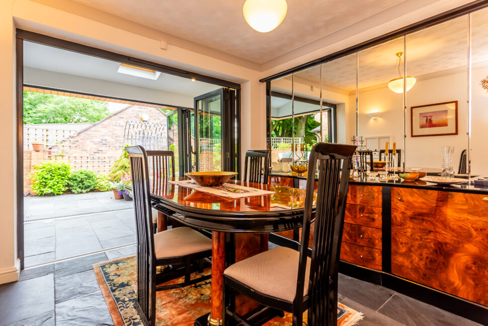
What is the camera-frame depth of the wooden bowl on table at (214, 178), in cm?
171.4
